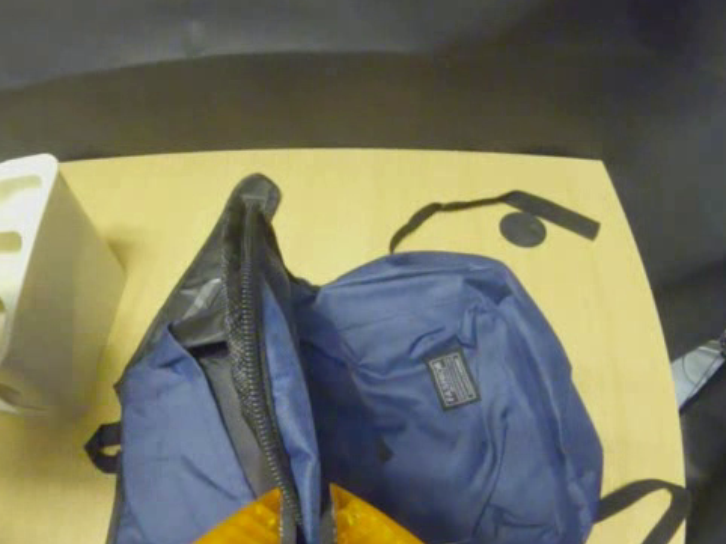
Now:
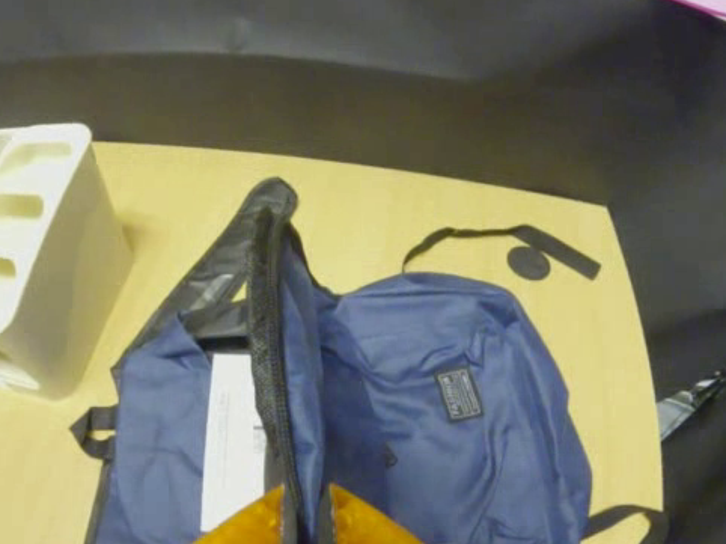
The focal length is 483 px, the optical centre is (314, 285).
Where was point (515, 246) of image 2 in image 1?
[507, 213]
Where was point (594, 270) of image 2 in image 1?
[593, 229]
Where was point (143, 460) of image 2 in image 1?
[150, 470]
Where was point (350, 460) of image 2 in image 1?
[345, 457]
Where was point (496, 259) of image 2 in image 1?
[488, 230]
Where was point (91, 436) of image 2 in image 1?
[102, 452]
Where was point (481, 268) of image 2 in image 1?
[472, 241]
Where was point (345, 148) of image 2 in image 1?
[322, 135]
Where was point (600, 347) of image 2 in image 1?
[605, 310]
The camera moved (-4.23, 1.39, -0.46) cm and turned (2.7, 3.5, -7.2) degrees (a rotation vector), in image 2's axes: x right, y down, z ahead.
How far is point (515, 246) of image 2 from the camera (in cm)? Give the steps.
Same point in image 1: (507, 213)
Lens distortion: too large to triangulate
Depth ≈ 54.1 cm
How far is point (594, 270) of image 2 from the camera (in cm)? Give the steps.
Same point in image 1: (593, 229)
Lens distortion: too large to triangulate
Depth ≈ 51.4 cm
